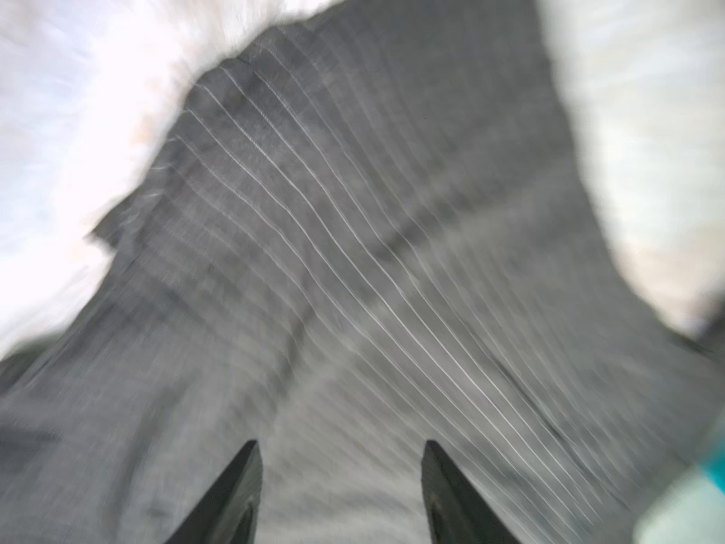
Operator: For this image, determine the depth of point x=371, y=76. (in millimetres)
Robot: ~168 millimetres.
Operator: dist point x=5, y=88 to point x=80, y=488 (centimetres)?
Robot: ~22.6 centimetres.
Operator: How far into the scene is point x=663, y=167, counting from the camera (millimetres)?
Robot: ~250 millimetres.
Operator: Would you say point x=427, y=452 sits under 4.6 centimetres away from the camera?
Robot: No.
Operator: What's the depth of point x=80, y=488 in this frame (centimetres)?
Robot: ~19.0 centimetres.
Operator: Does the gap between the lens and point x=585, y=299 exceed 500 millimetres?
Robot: No.
